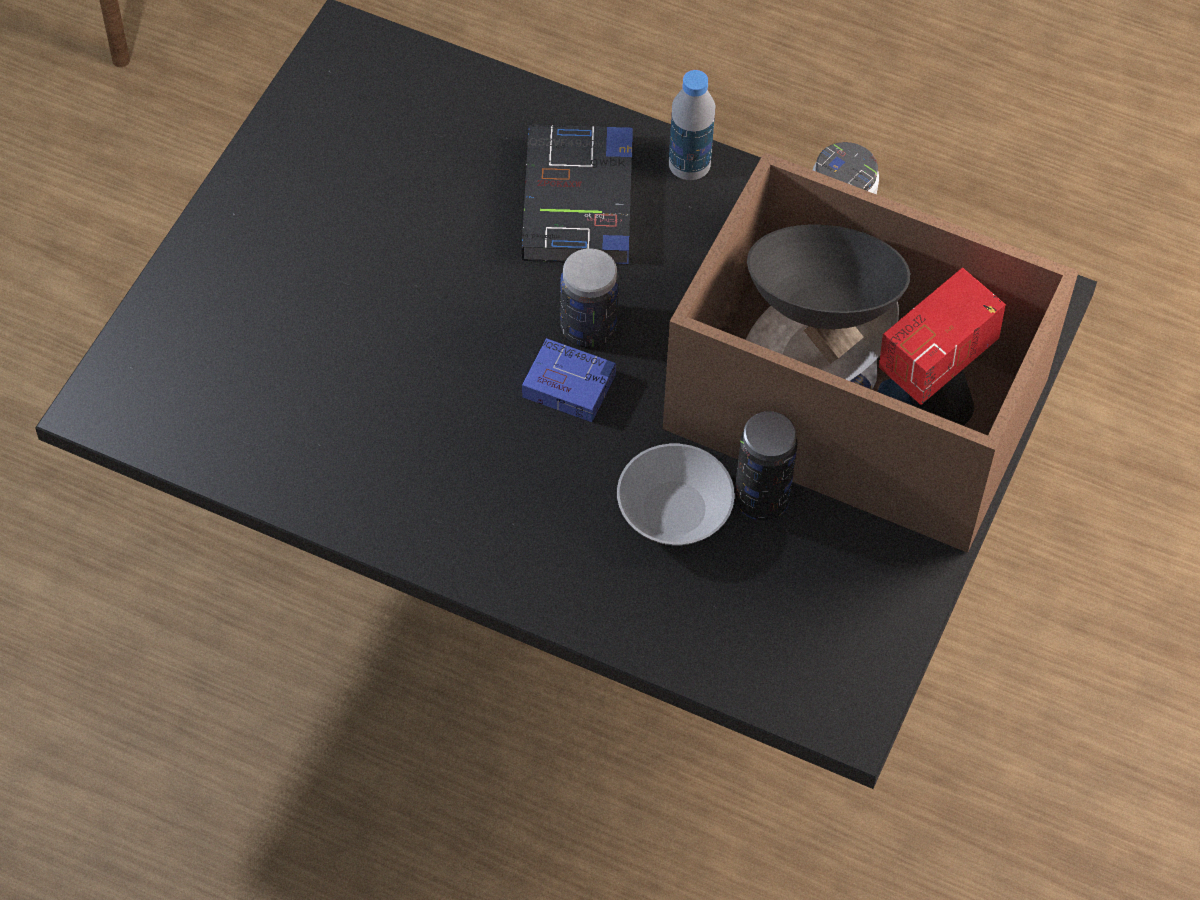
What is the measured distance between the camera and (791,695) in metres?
2.929

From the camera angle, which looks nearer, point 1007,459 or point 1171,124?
point 1007,459

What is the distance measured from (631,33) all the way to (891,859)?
4.819 ft

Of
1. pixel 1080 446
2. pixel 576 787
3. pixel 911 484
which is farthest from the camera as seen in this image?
pixel 1080 446

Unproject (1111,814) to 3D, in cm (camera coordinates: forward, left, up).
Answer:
(360.0, -68.8, -49.1)

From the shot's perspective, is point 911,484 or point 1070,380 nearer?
point 911,484

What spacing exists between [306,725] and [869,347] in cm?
107.0

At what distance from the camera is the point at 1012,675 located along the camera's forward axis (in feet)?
12.168

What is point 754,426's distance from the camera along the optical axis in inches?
115.87

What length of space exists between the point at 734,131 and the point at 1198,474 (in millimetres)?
908

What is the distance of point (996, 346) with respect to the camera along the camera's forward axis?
3122 mm

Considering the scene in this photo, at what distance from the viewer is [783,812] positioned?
359.4cm

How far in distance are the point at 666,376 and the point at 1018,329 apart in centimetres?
41.5

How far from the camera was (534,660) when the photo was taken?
370.9cm

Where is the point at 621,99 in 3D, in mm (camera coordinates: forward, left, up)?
(4239, -34, 555)

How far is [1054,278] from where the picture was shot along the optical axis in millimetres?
2974

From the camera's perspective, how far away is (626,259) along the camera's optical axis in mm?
3227
